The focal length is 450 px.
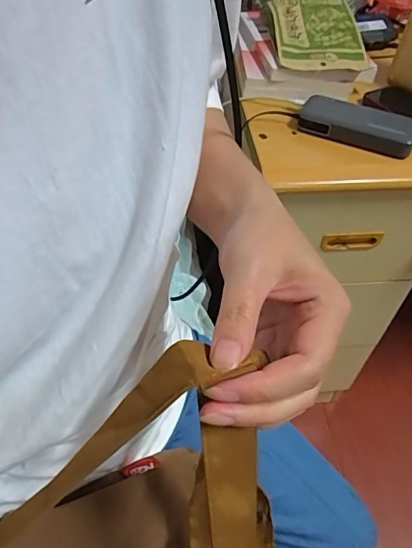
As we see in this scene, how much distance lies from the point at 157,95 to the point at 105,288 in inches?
4.55

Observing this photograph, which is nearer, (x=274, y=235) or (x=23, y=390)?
(x=274, y=235)

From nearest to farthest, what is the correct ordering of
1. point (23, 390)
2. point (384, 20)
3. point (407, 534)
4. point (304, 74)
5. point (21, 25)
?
point (21, 25)
point (23, 390)
point (304, 74)
point (384, 20)
point (407, 534)

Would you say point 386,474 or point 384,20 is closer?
point 384,20

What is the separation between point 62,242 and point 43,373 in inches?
3.97

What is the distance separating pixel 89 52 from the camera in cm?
20.5

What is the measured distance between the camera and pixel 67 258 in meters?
0.240

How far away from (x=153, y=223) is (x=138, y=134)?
0.048 metres

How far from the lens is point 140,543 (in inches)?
14.11

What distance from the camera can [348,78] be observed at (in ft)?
2.400

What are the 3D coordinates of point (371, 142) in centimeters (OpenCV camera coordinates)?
(23.6, -18.8, 64.3)

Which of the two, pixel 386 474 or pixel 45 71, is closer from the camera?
pixel 45 71

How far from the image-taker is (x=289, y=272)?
0.776 feet

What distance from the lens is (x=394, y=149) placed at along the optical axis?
2.083 feet

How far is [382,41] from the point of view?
90.8 centimetres

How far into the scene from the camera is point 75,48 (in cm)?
20.0

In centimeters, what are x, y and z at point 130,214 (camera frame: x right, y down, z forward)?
(-4.3, -3.4, 25.8)

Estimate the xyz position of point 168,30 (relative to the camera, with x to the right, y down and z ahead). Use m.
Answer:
(-0.019, -0.119, 0.222)

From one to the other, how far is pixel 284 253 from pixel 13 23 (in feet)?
0.519

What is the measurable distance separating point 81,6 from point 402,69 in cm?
71.2

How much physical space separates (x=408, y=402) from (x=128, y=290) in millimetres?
1114

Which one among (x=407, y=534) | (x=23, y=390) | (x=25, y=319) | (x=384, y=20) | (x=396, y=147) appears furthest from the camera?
(x=407, y=534)

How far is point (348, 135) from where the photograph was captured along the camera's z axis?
64.6cm
